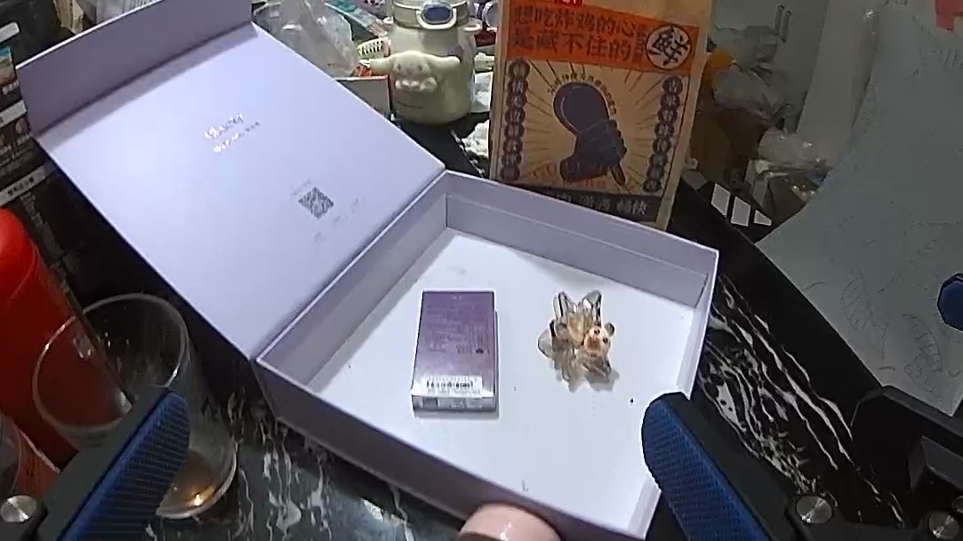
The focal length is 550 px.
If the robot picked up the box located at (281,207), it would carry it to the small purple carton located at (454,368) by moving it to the right in the frame.
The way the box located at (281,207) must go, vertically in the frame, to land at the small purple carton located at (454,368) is down.
